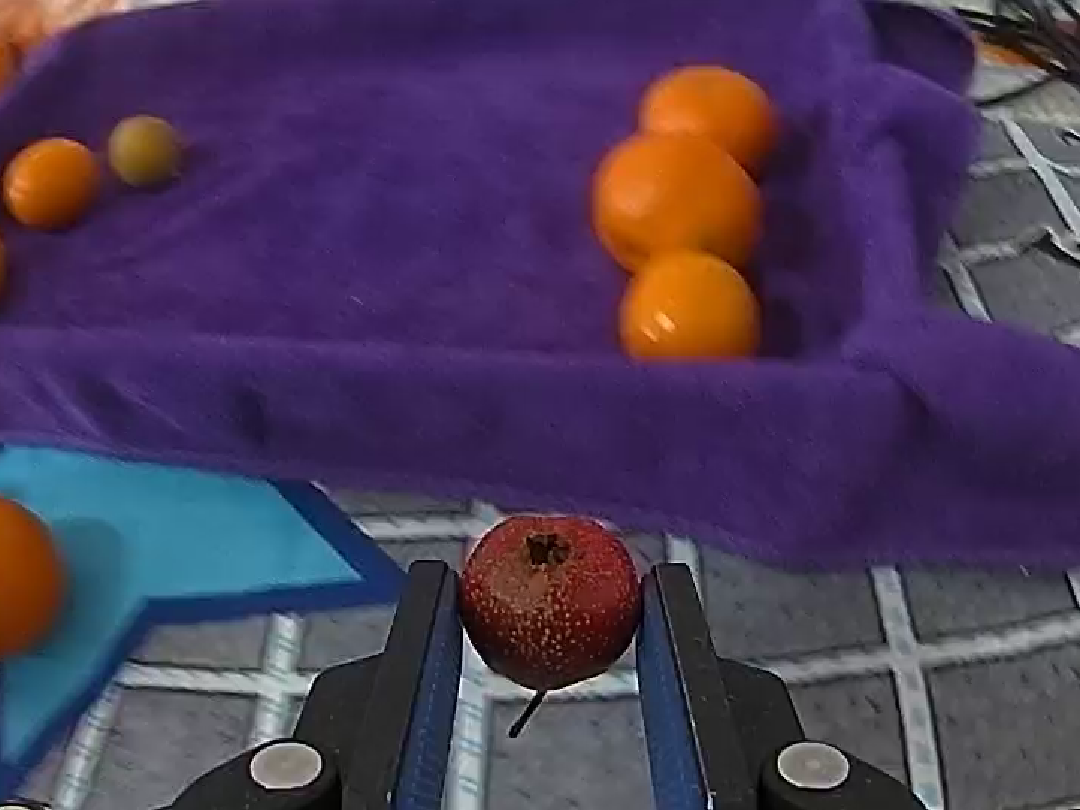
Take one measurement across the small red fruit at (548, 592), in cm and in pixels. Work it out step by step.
Actual size ~ 2.2 cm
Endpoints: (548, 516), (548, 689)
Size in pixels = 689 - 516 = 173 px
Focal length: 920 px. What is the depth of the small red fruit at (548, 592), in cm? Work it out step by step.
Depth = focal length * actual size / size in pixels = 920 * 2.2 / 173 = 11.7 cm
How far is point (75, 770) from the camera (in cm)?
16.3
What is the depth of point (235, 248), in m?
0.275
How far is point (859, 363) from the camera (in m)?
0.174
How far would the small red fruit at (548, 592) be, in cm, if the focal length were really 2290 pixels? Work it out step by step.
Depth = focal length * actual size / size in pixels = 2290 * 2.2 / 173 = 29.1 cm
